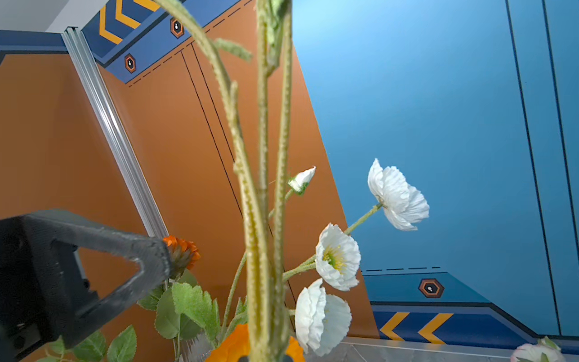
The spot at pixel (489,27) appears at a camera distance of 49 centimeters.
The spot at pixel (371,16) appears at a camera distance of 54 centimeters.
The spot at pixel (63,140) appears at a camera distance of 78 centimeters.
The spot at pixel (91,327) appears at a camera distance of 13 centimeters.
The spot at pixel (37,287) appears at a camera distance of 14 centimeters.
